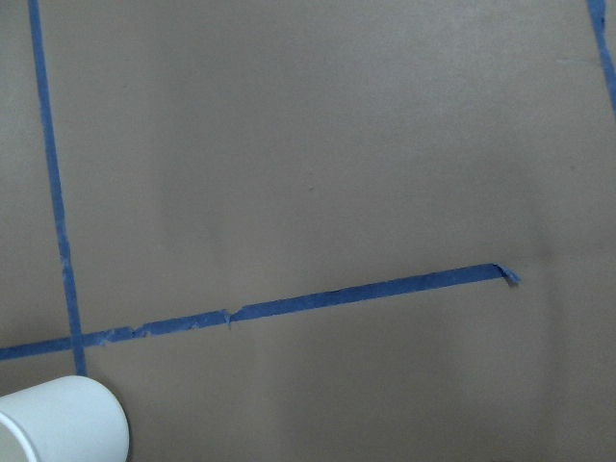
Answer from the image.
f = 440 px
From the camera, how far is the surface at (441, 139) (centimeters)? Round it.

29 cm.

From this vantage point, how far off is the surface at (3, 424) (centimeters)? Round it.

25 cm.

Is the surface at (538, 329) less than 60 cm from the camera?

Yes.

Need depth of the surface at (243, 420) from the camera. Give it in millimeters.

308 mm.

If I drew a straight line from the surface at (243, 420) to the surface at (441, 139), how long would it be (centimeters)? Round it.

23 cm.

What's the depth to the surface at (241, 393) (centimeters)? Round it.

31 cm.

